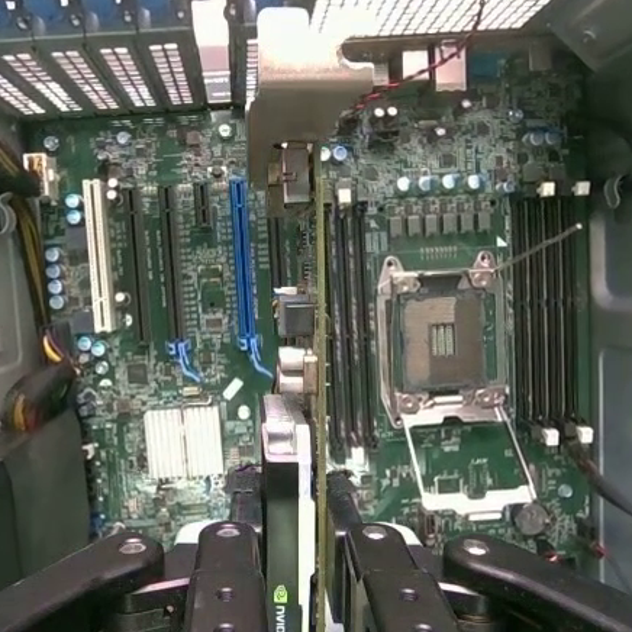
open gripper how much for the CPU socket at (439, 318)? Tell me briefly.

Measured across, the CPU socket at (439, 318) comes to 7.5 cm.

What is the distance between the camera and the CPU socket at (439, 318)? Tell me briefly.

Seen from the camera, the CPU socket at (439, 318) lies at a depth of 33.6 cm.

